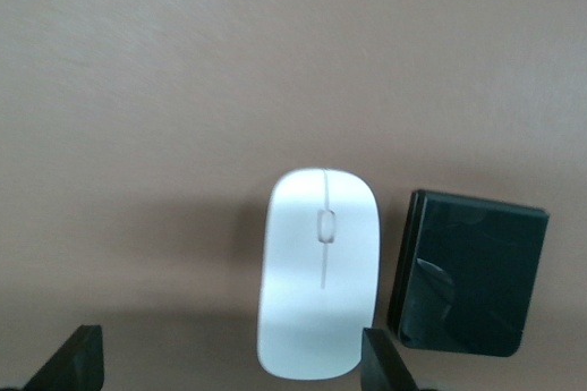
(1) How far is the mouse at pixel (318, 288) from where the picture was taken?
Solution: 21.9 centimeters
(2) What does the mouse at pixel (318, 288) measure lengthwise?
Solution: 11.1 centimeters
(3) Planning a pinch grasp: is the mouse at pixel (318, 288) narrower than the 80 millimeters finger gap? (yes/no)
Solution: yes
